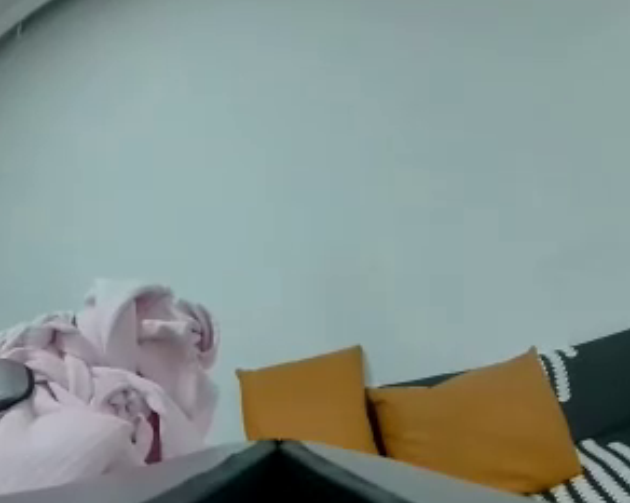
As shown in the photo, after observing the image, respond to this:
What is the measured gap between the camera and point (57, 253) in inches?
44.81

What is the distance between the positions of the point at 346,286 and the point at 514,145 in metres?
0.720

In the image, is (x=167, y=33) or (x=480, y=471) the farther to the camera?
(x=167, y=33)

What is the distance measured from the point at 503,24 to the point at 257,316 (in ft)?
4.483

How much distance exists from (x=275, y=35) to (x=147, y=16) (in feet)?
2.068

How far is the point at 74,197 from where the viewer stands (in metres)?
1.146

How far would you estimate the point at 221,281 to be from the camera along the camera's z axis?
1054mm

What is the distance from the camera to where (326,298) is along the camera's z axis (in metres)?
1.009

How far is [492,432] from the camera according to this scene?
2.278ft

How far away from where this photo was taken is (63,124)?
3.894 ft

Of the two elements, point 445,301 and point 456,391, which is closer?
point 456,391

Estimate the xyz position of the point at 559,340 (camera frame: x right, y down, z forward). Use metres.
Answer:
(0.799, 0.270, 0.912)

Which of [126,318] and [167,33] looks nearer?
[126,318]

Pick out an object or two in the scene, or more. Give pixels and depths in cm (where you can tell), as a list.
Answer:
- sofa (613, 460)
- cloth (63, 372): 16.2 cm

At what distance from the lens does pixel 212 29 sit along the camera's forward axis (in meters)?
1.128

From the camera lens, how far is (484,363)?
93.4 centimetres

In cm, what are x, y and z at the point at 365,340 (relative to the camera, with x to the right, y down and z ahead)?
(15.9, 27.2, 98.4)

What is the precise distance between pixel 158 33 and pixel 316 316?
130.8cm
